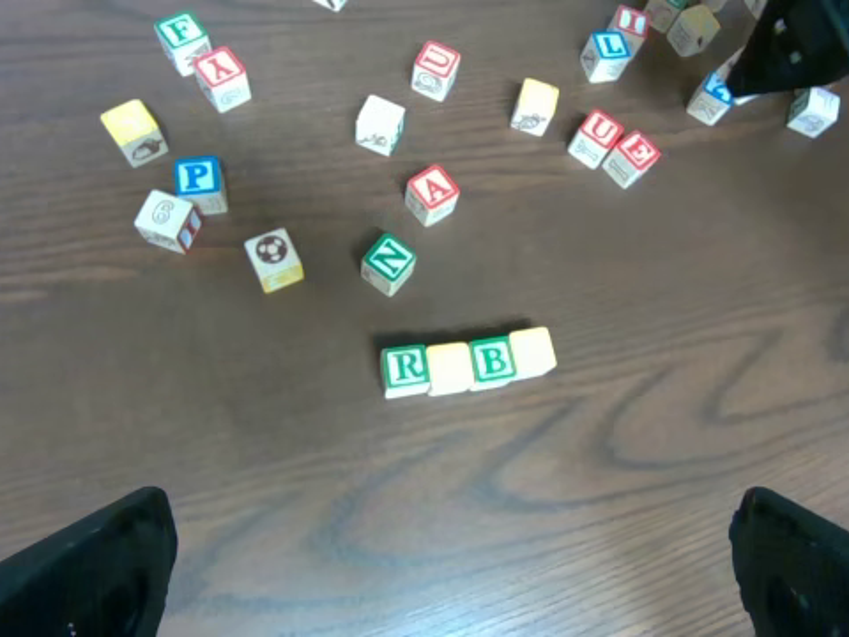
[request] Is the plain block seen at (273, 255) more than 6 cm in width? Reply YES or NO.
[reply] NO
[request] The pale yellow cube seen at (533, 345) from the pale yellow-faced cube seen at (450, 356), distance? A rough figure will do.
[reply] 6 cm
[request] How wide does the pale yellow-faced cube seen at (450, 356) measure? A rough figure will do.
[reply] I'd say 3 cm.
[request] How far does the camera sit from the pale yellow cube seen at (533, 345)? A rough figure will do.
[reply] Estimated at 41 cm.
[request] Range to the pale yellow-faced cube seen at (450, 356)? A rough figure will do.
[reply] The camera is 40 cm from the pale yellow-faced cube seen at (450, 356).
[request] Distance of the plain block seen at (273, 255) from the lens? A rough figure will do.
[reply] About 40 cm.
